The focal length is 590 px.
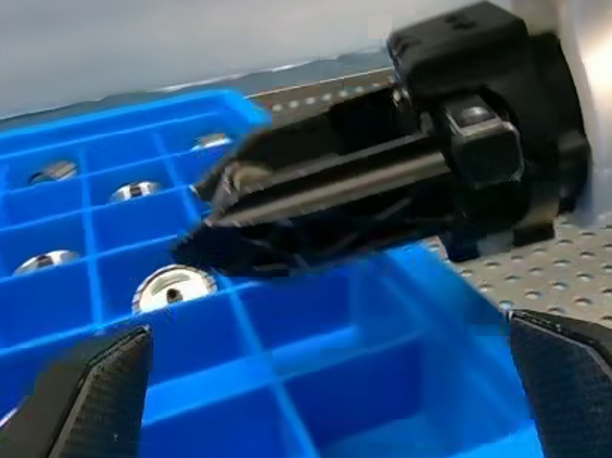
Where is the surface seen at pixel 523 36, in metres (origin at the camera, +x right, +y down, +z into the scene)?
(0.051, -0.045, 0.142)

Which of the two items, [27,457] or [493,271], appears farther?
[493,271]

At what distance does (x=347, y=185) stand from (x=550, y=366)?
6.3 centimetres

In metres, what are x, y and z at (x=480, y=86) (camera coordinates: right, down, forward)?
(0.040, -0.033, 0.140)

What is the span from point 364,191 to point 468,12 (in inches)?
2.28

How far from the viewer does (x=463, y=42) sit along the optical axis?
14.0 cm

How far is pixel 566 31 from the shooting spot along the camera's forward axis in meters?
0.141

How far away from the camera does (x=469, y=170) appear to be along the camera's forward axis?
0.445ft

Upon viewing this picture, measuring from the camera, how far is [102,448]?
77mm

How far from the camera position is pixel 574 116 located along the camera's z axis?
5.63 inches

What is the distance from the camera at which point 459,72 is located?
0.139 m

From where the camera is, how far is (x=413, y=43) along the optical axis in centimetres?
14.7

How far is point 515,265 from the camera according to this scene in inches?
13.62

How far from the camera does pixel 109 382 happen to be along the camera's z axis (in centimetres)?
8.2

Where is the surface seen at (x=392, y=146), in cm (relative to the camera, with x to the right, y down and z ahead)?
(2.0, -2.0, 14.2)

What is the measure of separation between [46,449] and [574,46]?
0.448 feet

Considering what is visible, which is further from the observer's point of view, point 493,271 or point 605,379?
point 493,271

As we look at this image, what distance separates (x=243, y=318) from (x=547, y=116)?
0.460 feet
